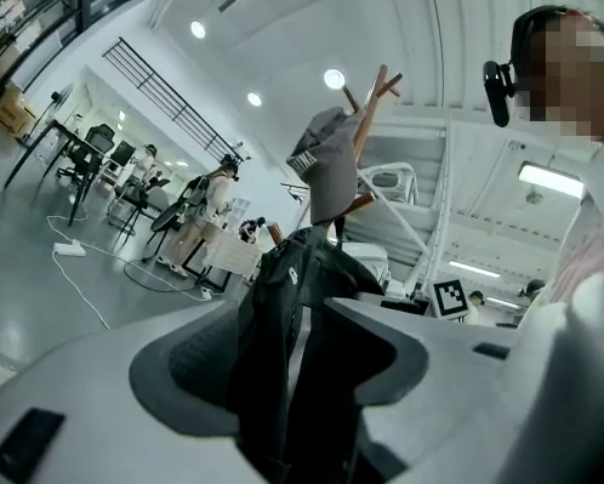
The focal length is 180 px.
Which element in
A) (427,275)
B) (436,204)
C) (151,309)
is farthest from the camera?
(436,204)

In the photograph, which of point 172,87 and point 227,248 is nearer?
point 227,248

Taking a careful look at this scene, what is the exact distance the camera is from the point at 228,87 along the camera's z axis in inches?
160.74

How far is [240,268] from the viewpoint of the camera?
2.184 metres

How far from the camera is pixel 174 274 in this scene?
5.780ft

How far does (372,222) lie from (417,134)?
0.526 meters

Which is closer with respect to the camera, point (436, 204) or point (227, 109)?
point (436, 204)

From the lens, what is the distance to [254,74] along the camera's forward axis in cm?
355.5

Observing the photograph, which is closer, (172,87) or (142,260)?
(142,260)

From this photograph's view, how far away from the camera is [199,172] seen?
506.7cm

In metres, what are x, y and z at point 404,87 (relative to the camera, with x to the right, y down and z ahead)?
(1.025, -1.389, 1.256)

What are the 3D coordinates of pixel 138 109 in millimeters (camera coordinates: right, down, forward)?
(-4169, -3282, 2809)

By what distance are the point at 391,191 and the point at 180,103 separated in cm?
610.4

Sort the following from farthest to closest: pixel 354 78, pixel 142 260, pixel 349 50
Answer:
pixel 354 78, pixel 349 50, pixel 142 260

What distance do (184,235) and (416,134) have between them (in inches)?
87.25

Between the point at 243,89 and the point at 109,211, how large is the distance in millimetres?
4983

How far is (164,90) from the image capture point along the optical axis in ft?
10.158

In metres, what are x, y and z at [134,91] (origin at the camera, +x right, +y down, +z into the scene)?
(-4.242, -3.705, 2.489)

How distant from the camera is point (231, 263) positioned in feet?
6.606

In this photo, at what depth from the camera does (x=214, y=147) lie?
16.677 feet

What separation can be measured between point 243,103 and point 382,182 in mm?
6147

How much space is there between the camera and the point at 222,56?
302.9 centimetres

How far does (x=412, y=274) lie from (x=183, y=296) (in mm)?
2096
